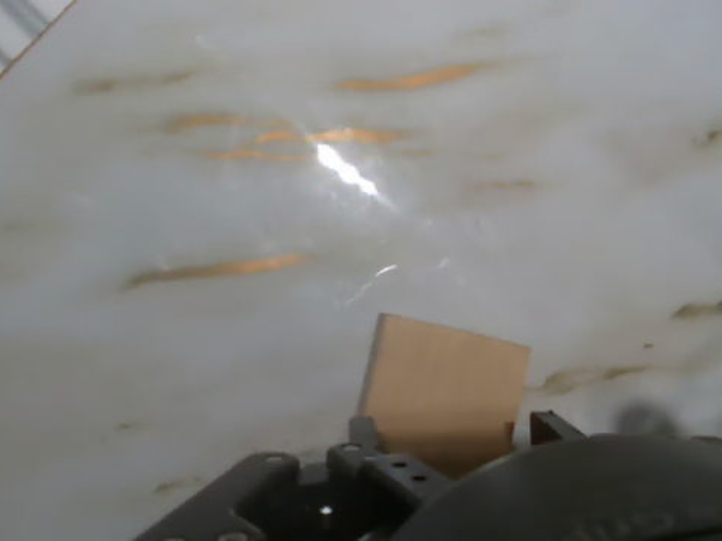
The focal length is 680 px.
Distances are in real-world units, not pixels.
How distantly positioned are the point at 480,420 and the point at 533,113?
0.511ft

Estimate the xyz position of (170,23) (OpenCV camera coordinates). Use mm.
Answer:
(-95, -123, 337)

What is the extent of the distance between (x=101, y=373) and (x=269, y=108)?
0.15 m

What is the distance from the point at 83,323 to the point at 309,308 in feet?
0.36

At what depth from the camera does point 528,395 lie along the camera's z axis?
1.068 feet

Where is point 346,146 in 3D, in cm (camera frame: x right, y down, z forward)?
(-0.7, -6.1, 33.4)

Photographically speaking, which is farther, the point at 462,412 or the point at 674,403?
the point at 674,403

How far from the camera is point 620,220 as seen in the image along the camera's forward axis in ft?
1.09

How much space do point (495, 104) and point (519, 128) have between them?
0.02m

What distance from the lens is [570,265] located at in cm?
33.0

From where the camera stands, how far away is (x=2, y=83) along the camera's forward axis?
0.34 m

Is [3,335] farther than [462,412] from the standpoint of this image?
Yes

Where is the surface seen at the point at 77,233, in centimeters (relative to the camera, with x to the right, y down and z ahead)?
(-13.9, -1.8, 33.0)

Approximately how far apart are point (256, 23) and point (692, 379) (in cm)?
27.1

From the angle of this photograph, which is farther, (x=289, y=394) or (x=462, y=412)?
(x=289, y=394)

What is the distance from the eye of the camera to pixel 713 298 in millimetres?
329

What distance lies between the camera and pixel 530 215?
331 millimetres

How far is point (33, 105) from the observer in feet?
1.10

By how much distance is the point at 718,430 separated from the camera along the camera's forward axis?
32.5cm

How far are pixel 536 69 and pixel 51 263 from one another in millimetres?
255

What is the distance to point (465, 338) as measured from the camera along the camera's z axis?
26.8cm
